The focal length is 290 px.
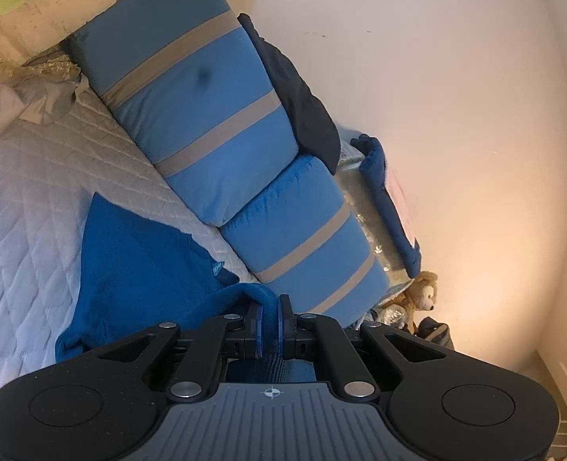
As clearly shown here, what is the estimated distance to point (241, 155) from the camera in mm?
623

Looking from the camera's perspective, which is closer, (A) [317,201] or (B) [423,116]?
(A) [317,201]

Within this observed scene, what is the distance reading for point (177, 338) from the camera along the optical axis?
0.087 m

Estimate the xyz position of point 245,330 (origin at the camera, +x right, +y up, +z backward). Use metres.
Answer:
(-0.014, -0.036, -0.103)

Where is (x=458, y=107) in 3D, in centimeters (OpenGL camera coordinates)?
(68.7, 47.9, -92.8)

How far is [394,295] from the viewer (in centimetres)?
112.3

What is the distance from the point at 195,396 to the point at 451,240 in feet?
4.766

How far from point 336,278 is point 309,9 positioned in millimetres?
853

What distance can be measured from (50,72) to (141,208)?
0.313 m

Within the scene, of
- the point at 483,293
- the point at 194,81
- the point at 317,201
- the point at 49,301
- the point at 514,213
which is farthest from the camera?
the point at 483,293

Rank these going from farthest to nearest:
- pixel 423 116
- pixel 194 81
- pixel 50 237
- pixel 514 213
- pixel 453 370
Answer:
pixel 514 213 → pixel 423 116 → pixel 194 81 → pixel 50 237 → pixel 453 370

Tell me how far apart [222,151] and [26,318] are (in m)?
0.491

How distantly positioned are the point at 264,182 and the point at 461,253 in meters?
1.158

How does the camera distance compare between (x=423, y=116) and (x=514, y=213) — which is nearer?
(x=423, y=116)

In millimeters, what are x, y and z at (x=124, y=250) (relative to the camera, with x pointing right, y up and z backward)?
(-209, -26, -348)

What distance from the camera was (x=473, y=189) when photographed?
43.93 inches

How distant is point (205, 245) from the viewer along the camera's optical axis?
2.059ft

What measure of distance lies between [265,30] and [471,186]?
104.5cm

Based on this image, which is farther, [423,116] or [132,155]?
[423,116]

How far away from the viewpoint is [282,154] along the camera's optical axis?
27.18 inches

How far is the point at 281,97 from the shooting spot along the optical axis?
0.628 meters

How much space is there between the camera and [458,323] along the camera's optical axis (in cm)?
162.5

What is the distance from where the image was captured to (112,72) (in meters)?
0.424
